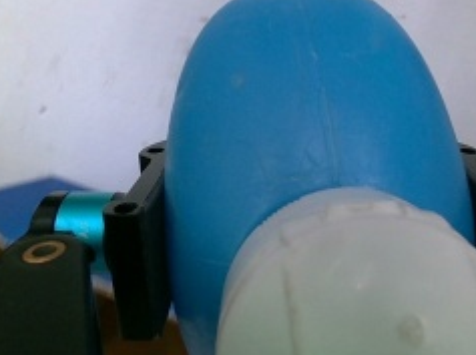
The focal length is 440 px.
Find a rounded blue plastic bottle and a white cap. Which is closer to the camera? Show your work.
Rounded blue plastic bottle: at (308, 113), depth ≈ 8.1 cm
White cap: at (370, 313), depth ≈ 5.3 cm
Comparison: 5.3 < 8.1
Closer to the camera: white cap
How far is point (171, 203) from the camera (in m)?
0.087
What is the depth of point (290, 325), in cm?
5.4
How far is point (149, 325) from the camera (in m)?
0.086
